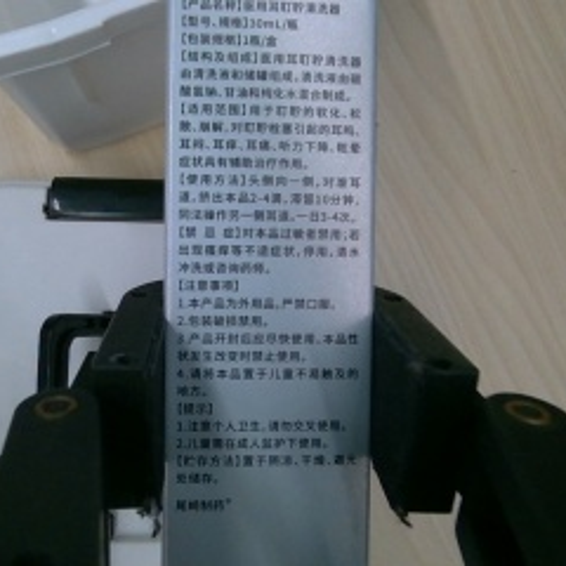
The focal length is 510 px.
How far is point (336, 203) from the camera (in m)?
0.088
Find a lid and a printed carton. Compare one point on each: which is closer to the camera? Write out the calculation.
Lid: pixel (29, 293), depth ≈ 24.8 cm
Printed carton: pixel (272, 237), depth ≈ 8.7 cm
Depths: 8.7 < 24.8
Closer to the camera: printed carton
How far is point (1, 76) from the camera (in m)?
0.159
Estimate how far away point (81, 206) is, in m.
0.250
